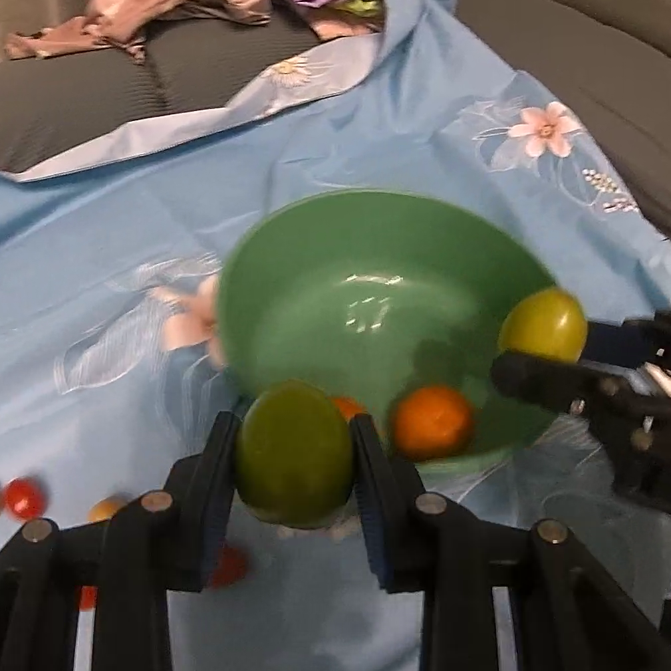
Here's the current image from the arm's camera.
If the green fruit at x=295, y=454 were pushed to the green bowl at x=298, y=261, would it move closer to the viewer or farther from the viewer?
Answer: Farther.
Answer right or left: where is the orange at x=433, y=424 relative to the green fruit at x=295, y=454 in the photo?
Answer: Right.
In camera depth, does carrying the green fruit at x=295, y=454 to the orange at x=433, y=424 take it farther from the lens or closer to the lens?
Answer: Farther.
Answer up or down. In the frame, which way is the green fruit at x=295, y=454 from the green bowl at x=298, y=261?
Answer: Down.
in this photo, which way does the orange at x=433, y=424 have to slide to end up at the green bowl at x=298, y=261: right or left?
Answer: Left.
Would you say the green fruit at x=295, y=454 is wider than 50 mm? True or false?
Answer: False.
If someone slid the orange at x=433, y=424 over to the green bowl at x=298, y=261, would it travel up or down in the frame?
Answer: Up.
